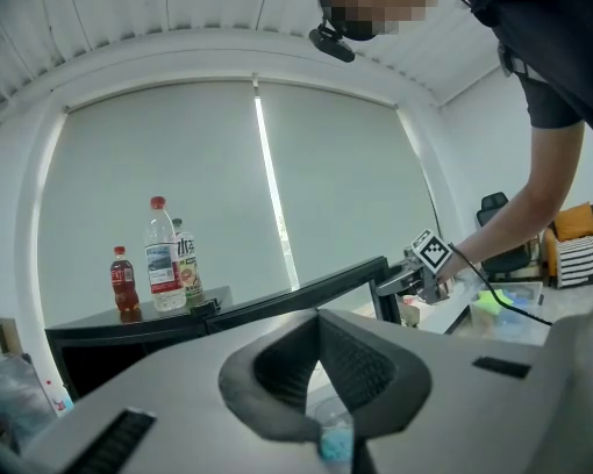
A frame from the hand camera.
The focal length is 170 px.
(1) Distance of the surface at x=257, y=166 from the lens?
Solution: Approximately 108.3 centimeters
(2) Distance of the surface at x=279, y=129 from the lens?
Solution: Approximately 116.5 centimeters
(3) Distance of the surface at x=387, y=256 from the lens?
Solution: Approximately 128.6 centimeters
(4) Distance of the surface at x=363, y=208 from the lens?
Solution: Approximately 128.0 centimeters
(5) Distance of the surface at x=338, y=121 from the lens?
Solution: Approximately 134.4 centimeters
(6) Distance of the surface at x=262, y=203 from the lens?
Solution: Approximately 106.1 centimeters
